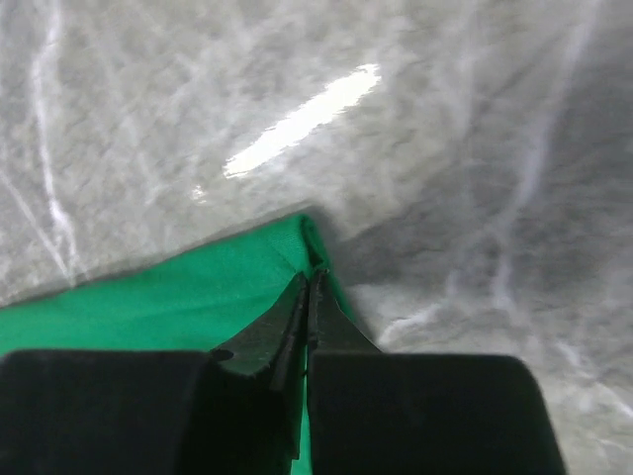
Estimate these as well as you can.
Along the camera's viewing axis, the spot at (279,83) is 12 centimetres out.
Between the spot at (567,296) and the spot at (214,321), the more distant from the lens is the spot at (214,321).
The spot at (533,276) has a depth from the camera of 12 centimetres.
